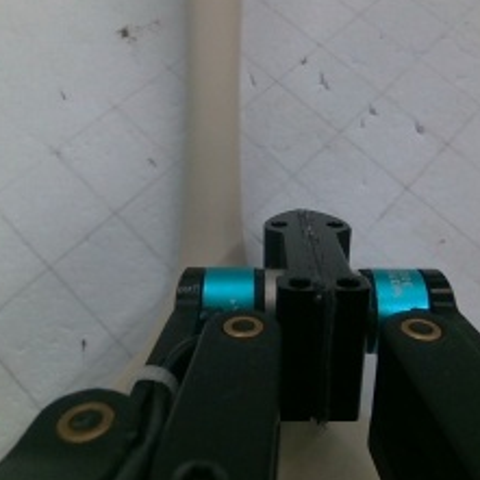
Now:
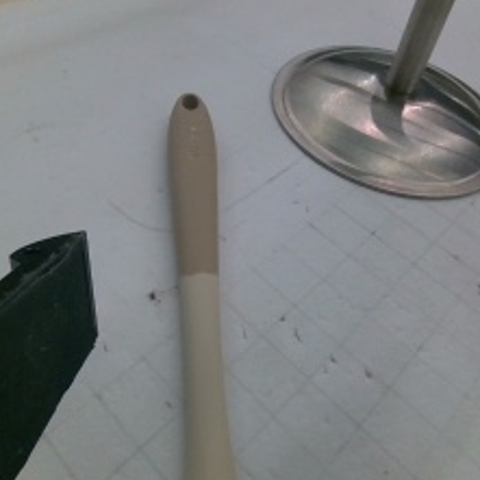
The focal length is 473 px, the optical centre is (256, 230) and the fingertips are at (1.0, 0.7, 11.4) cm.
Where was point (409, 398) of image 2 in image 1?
[473, 157]
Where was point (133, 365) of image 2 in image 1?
[102, 116]
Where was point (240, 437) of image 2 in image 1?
[249, 200]
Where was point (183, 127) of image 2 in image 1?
out of view
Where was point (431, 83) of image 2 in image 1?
out of view
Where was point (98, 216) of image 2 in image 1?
out of view
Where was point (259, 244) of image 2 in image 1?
out of view
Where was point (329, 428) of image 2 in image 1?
[367, 191]
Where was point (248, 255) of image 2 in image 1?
out of view
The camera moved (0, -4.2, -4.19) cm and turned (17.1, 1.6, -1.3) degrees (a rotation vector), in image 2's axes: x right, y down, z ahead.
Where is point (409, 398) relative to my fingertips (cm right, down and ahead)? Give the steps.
In image 1: (473, 157)
Lens distortion: small
With the camera's turn undone = (473, 157) rotated by (-17.1, -1.6, 1.3) degrees = (457, 304)
Parallax in y = 304 - 398 = -94 px
Pixels from centre = 304 - 230 = 74 px
Depth = (focal length * move down - pixels from centre * move ahead) / parallax = (473 * (-4.2) - 74 * (-4.19)) / (-94) = (-1986.6 - (-310.06)) / (-94) = -1676.54 / (-94) = 17.8 cm
Right of the camera = (x - centre x) * depth / focal length = (409 - 256) * 17.8 / 473 = 5.8 cm
Down from the camera = (y - centre y) * depth / focal length = (398 - 230) * 17.8 / 473 = 6.3 cm
Offset = (right, down, depth) - fingertips = (5.8, 6.3, 17.8) - (1.0, 0.7, 11.4) = (4.8, 5.6, 6.4) cm
Between the fingers? no
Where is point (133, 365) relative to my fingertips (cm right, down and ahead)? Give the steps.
In image 1: (102, 116)
Lens distortion: small
With the camera's turn undone = (102, 116) rotated by (-17.1, -1.6, 1.3) degrees = (93, 255)
Parallax in y = 255 - 365 = -110 px
Pixels from centre = 255 - 230 = 25 px
Depth = (focal length * move down - pixels from centre * move ahead) / parallax = (473 * (-4.2) - 25 * (-4.19)) / (-110) = (-1986.6 - (-104.75)) / (-110) = -1881.85 / (-110) = 17.1 cm
Right of the camera = (x - centre x) * depth / focal length = (133 - 256) * 17.1 / 473 = -4.4 cm
Down from the camera = (y - centre y) * depth / focal length = (365 - 230) * 17.1 / 473 = 4.9 cm
Offset = (right, down, depth) - fingertips = (-4.4, 4.9, 17.1) - (1.0, 0.7, 11.4) = (-5.4, 4.2, 5.7) cm
Between the fingers? no
